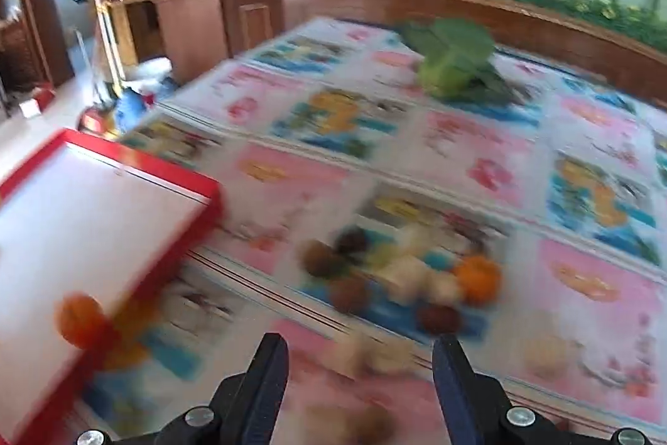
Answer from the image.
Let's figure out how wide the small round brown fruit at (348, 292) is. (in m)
0.025 m.

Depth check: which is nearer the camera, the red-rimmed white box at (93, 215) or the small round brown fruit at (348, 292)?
The small round brown fruit.

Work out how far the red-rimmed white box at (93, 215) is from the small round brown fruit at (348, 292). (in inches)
9.4 in.

